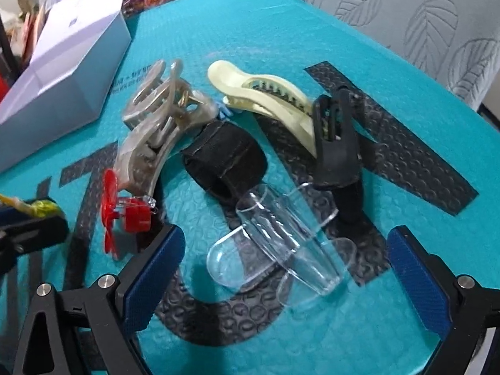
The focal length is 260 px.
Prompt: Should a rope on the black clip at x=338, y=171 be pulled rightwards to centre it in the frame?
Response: no

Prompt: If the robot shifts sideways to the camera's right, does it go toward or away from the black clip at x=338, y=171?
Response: toward

